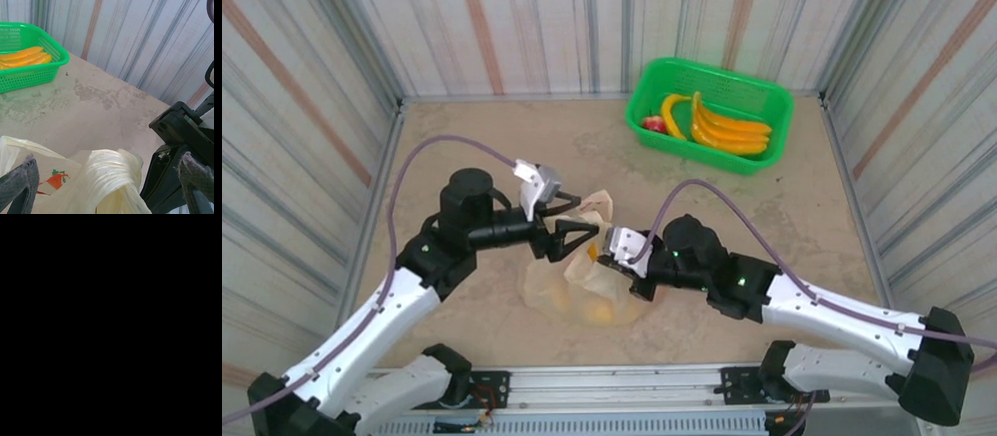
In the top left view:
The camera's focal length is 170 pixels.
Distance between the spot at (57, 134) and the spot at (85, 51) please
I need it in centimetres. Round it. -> 49 centimetres
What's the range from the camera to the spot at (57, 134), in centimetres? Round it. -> 44 centimetres
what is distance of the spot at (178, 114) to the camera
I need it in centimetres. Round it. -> 15 centimetres
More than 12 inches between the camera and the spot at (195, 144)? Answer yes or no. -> no
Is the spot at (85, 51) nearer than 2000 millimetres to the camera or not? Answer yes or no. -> yes
